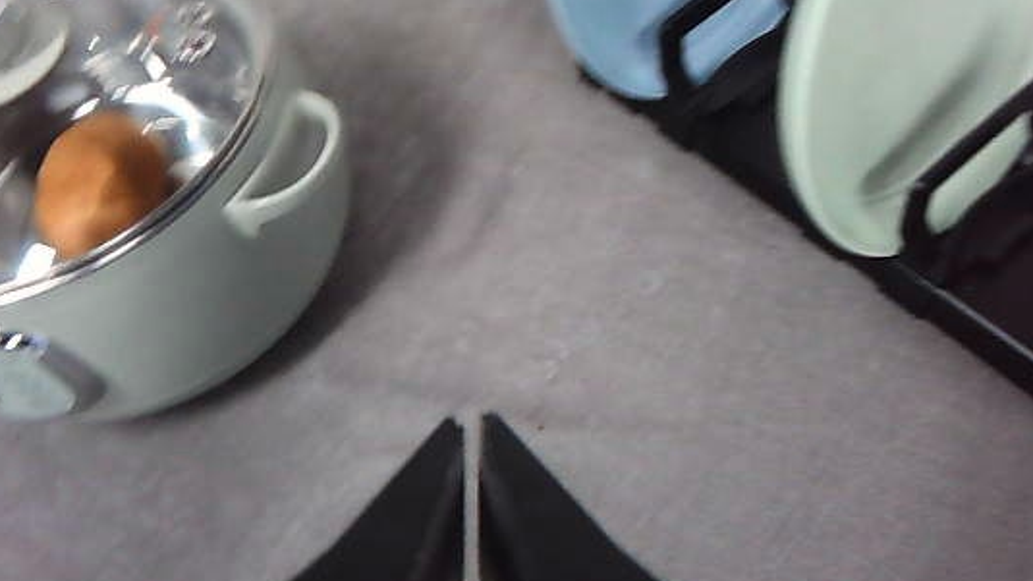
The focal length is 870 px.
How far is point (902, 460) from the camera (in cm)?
38.9
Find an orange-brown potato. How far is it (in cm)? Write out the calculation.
Location: (101, 176)
Endpoints: (35, 225), (150, 140)
Size in the image = √((150 - 35)² + (225 - 140)²) = 143 px
True size ≈ 7.2 cm
Depth = focal length · true size / size in the image = 870 · 7.2 / 143 = 43.8 cm
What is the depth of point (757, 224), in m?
0.472
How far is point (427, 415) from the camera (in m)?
0.440
